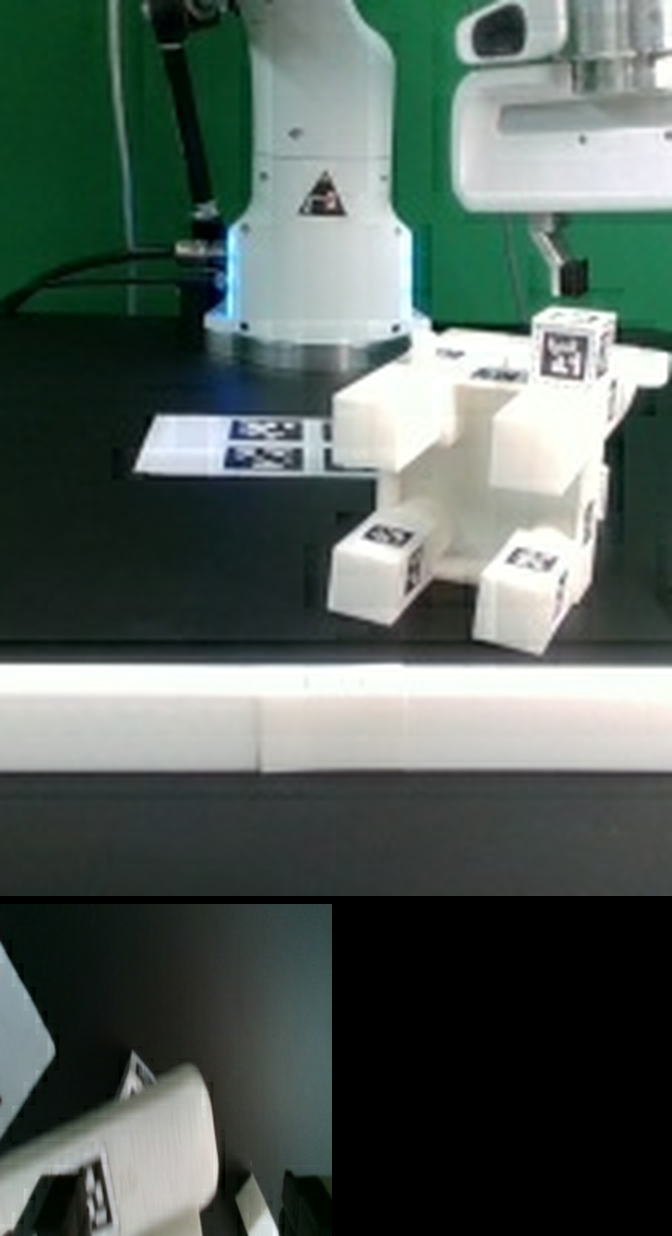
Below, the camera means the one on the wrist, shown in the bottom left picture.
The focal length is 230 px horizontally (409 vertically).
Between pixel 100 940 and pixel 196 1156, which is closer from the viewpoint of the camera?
pixel 196 1156

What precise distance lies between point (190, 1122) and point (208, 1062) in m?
0.098

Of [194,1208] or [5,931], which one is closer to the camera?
[194,1208]

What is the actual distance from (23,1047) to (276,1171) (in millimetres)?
230

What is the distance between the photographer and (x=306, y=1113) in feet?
0.710

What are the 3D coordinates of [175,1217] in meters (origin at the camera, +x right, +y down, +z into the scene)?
(0.003, 0.041, 0.113)

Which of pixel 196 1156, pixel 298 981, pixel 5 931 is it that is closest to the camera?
pixel 196 1156

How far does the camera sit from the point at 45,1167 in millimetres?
105

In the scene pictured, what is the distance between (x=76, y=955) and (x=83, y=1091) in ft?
0.203

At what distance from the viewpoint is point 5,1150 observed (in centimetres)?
19.9

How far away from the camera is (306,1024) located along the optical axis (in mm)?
204

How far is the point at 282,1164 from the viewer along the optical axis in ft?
0.729

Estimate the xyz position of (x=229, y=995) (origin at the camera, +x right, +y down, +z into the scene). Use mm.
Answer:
(50, -34, 195)

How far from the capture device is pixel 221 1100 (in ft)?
0.682

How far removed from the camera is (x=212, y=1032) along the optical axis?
0.649 feet

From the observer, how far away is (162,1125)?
107mm

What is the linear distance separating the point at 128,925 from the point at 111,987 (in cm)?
3.0

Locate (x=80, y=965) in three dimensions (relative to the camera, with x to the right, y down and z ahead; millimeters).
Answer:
(-68, -44, 181)

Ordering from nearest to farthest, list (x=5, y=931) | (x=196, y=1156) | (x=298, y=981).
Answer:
(x=196, y=1156)
(x=5, y=931)
(x=298, y=981)

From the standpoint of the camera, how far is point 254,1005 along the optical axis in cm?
19.8

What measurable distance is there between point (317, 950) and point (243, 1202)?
13.7cm

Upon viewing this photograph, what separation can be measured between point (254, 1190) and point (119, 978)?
155 mm
